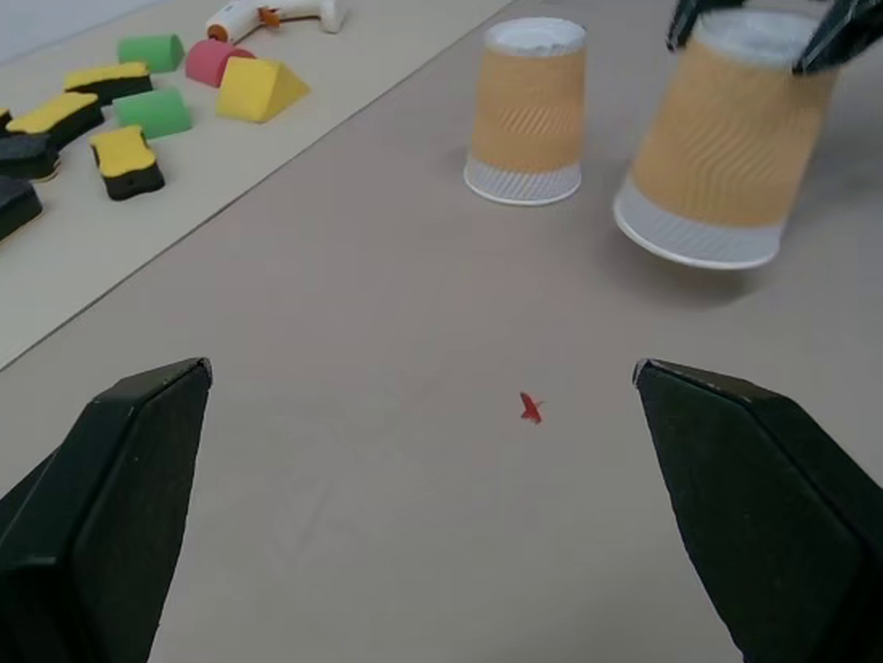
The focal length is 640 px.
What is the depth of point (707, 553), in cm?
8.3
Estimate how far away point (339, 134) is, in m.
0.442
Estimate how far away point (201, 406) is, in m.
0.099
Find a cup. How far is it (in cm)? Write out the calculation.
Location: (527, 134)
Endpoints: (520, 205), (533, 17)
Size in pixels = √((533 − 520)² + (205 − 17)²) = 188 px
Actual size ≈ 9.9 cm
Depth = focal length × actual size / size in pixels = 640 × 9.9 / 188 = 33.7 cm
